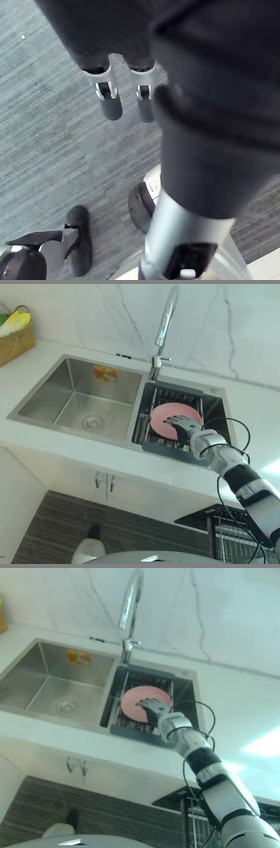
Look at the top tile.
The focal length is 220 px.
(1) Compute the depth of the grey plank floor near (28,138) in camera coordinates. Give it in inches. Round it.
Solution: 25 in.
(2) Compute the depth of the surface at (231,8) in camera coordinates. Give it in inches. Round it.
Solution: 2 in.
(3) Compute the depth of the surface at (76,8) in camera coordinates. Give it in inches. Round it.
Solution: 3 in.
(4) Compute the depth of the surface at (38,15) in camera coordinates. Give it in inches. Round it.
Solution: 25 in.
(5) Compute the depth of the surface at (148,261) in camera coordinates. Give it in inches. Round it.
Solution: 3 in.
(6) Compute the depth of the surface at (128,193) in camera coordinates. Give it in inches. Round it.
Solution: 23 in.
